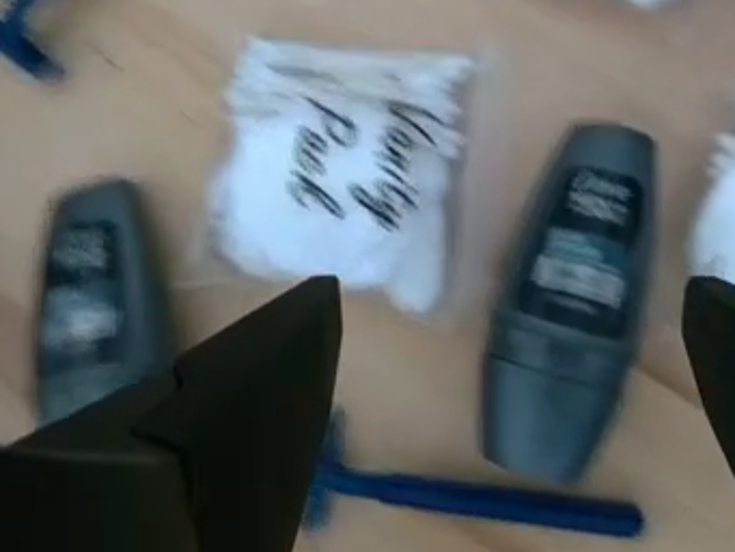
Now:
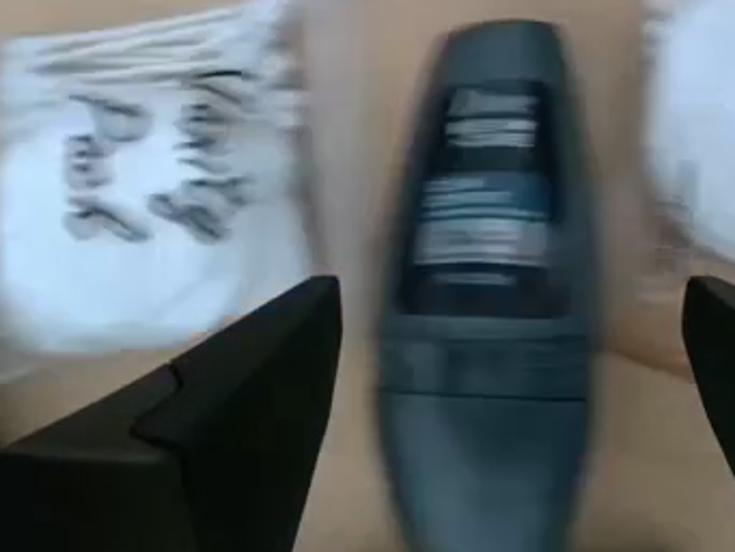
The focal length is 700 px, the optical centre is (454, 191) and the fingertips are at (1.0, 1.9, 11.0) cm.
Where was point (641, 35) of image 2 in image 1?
[708, 161]
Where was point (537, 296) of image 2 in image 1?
[602, 323]
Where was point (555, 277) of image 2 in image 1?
[616, 314]
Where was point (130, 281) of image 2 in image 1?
[326, 243]
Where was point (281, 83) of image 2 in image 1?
[449, 124]
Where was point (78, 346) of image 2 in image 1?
[274, 275]
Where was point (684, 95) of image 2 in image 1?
[727, 212]
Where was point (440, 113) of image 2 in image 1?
[565, 182]
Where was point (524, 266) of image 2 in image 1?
[600, 302]
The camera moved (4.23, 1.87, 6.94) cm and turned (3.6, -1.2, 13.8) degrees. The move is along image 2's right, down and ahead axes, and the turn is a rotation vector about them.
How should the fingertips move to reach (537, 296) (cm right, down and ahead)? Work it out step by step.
In image 1: (602, 323)
Lens distortion: small
Corrected for the turn = (602, 323) rotated by (-3.6, 1.2, -13.8) degrees = (652, 328)
Parallax in x = 652 - 537 = 115 px
Pixels from centre = 652 - 454 = 198 px
Depth = (focal length · move right - pixels from centre · move ahead) / parallax = (700 · 4.23 - 198 · 6.94) / 115 = (2961 - 1374.12) / 115 = 1586.88 / 115 = 13.8 cm
Right of the camera = (x - centre x) · depth / focal length = (537 - 454) · 13.8 / 700 = 1.6 cm
Down from the camera = (y - centre y) · depth / focal length = (296 - 191) · 13.8 / 700 = 2.1 cm
Offset = (right, down, depth) - fingertips = (1.6, 2.1, 13.8) - (1.0, 1.9, 11.0) = (0.6, 0.2, 2.8) cm
Is that point where the fingertips would close? no
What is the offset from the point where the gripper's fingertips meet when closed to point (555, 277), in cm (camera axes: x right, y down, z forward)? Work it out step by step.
In image 1: (616, 314)
Lens distortion: small
Corrected for the turn = (616, 314) rotated by (-3.6, 1.2, -13.8) degrees = (664, 315)
Parallax in x = 664 - 555 = 109 px
Pixels from centre = 664 - 454 = 210 px
Depth = (focal length · move right - pixels from centre · move ahead) / parallax = (700 · 4.23 - 210 · 6.94) / 109 = (2961 - 1457.4) / 109 = 1503.6 / 109 = 13.8 cm
Right of the camera = (x - centre x) · depth / focal length = (555 - 454) · 13.8 / 700 = 2.0 cm
Down from the camera = (y - centre y) · depth / focal length = (277 - 191) · 13.8 / 700 = 1.7 cm
Offset = (right, down, depth) - fingertips = (2.0, 1.7, 13.8) - (1.0, 1.9, 11.0) = (1.0, -0.2, 2.8) cm
Is that point where the fingertips would close? no
